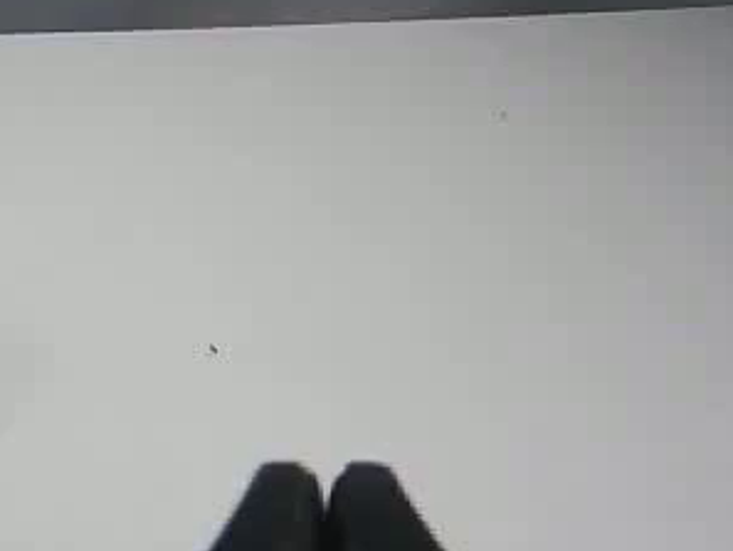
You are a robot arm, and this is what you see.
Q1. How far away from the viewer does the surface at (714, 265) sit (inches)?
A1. 17.7

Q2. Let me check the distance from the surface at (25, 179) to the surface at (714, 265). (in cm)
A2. 27.4

